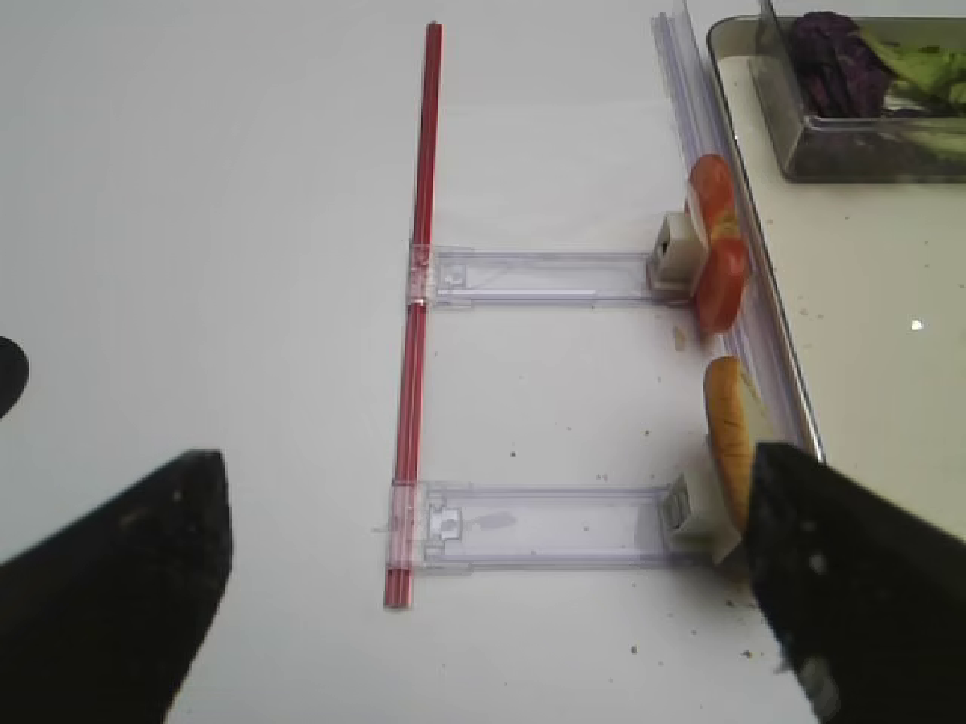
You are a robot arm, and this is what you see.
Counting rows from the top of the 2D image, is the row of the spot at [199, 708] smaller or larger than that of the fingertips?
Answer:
Larger
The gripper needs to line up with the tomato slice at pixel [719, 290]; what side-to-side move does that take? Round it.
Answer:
Right: 4 inches
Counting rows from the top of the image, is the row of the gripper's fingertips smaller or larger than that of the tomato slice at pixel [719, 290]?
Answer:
Larger
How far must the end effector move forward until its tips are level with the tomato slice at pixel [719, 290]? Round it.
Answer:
9 inches
